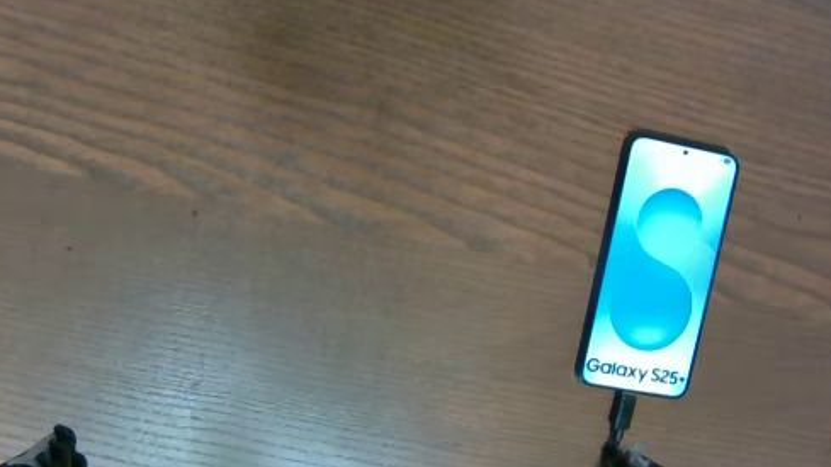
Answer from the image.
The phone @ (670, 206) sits 34 cm from the camera.
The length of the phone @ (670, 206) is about 16 cm.
